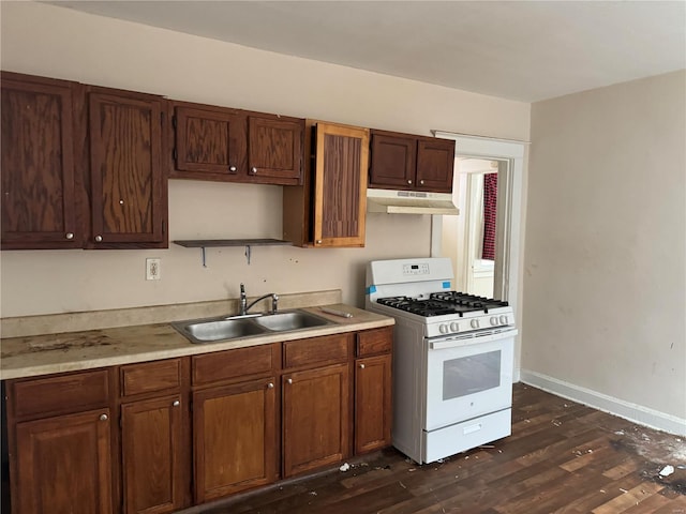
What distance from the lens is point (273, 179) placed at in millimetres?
2812

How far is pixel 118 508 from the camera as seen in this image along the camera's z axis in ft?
7.25

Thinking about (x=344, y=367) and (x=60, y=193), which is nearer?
(x=60, y=193)

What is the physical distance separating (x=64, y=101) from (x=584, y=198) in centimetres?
363

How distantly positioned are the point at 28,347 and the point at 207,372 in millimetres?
804

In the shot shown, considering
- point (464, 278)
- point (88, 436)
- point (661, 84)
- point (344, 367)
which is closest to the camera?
point (88, 436)

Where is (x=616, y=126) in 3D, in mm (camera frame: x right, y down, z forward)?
(2062, -981, 3684)

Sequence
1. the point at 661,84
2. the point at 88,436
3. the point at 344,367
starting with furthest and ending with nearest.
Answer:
1. the point at 661,84
2. the point at 344,367
3. the point at 88,436

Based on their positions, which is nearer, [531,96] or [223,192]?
[223,192]

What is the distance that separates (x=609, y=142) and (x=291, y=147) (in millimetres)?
2513

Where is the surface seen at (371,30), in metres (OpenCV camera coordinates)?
(0.16, -1.24, 2.67)

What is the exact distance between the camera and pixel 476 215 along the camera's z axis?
5879 mm

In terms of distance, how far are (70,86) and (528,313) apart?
3.89 meters

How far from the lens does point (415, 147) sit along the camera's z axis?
3.35m

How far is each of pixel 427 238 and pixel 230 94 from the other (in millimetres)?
1845

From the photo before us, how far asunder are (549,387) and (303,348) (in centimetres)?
263

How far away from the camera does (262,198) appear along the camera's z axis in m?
3.09

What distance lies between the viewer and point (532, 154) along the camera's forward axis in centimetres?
434

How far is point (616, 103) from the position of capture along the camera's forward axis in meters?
3.68

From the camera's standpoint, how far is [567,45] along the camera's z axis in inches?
112

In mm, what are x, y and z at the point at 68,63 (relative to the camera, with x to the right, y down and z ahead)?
(-1394, -981, 2480)

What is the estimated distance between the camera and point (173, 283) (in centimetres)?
284
